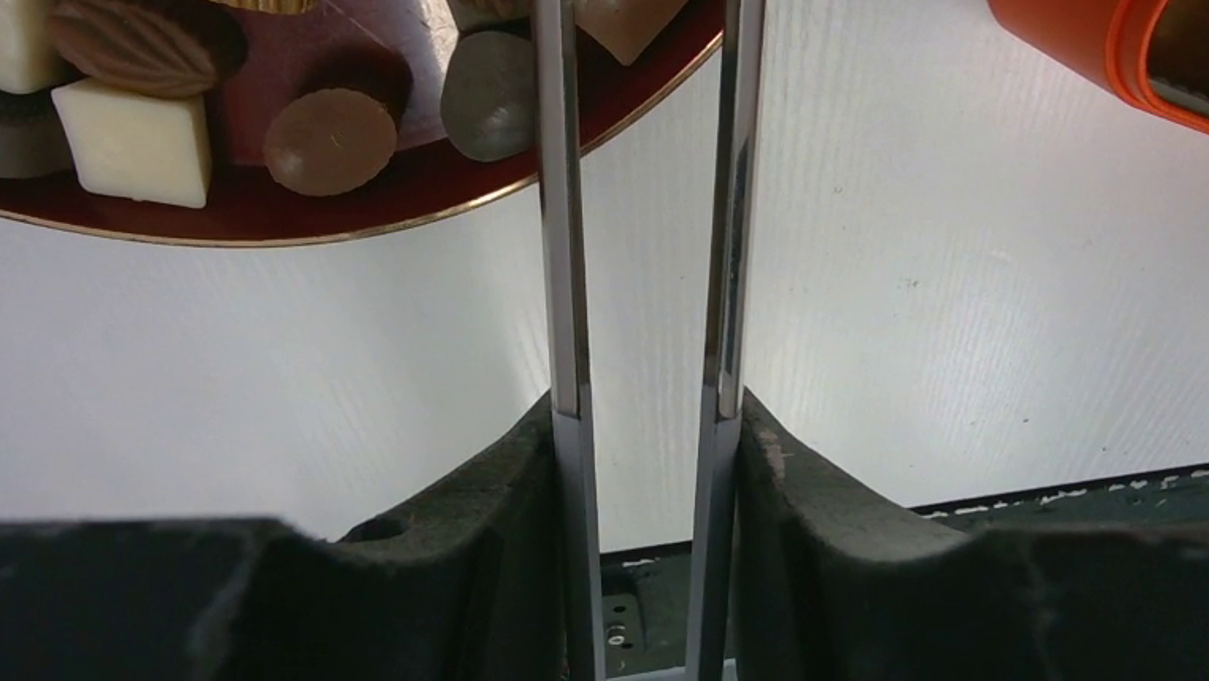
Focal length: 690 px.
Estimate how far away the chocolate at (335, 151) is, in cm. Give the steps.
Real size ≈ 2.4 cm
Edges: (299, 97), (359, 186)
Size in pixels = √((359 − 299)² + (186 − 97)²) = 107 px
Depth = focal length × real size / size in pixels = 690 × 2.4 / 107 = 15.5 cm
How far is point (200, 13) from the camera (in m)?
0.15
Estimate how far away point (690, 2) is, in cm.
16.0
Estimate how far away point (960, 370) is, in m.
0.28
